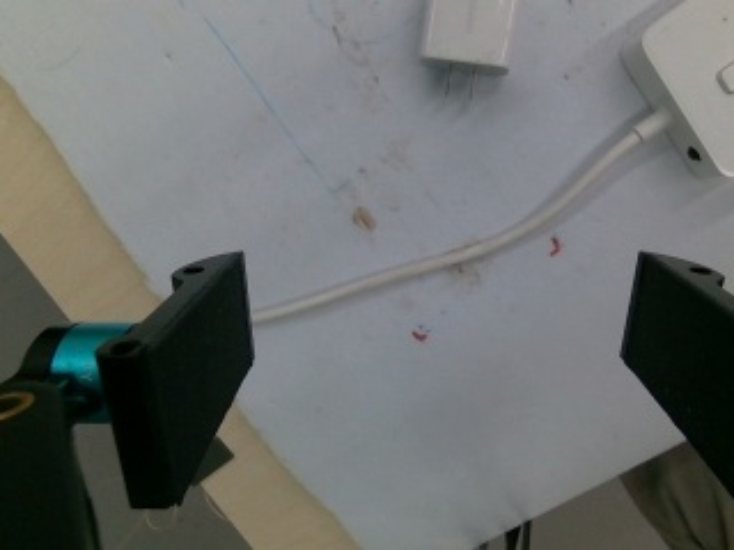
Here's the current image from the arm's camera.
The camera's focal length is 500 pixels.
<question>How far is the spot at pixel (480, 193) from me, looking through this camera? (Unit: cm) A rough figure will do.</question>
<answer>28 cm or so.</answer>
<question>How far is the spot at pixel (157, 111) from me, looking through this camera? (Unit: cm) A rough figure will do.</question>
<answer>31 cm or so.</answer>
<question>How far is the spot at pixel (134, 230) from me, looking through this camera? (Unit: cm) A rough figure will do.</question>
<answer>33 cm or so.</answer>
